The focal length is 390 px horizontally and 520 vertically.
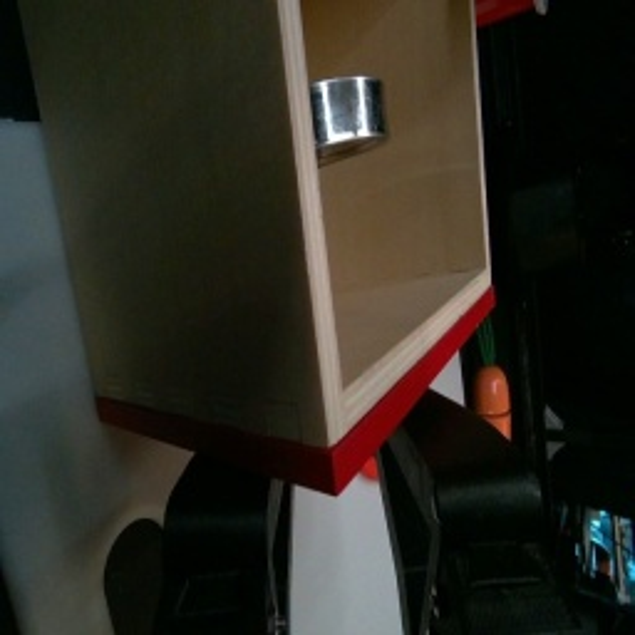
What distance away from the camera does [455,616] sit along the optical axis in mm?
66

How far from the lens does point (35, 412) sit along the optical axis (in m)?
0.104

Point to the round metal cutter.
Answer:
[353, 110]

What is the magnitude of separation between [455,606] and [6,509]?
0.109 m

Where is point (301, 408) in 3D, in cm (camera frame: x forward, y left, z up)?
(6.7, 0.3, -1.1)

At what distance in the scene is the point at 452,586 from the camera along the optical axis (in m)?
0.068

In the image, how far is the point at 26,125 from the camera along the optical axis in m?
0.103

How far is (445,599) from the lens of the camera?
7.0 cm

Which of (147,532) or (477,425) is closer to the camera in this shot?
(477,425)

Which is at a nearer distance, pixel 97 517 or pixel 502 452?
pixel 502 452

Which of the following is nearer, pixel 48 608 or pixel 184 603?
pixel 184 603

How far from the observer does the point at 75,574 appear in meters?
0.110

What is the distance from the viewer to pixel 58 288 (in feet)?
0.353

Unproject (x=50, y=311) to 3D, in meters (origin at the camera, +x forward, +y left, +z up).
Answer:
(0.106, 0.075, 0.002)

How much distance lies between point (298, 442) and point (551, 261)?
0.487 meters

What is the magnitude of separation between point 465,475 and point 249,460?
0.139 ft

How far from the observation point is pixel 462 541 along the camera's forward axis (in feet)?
0.237
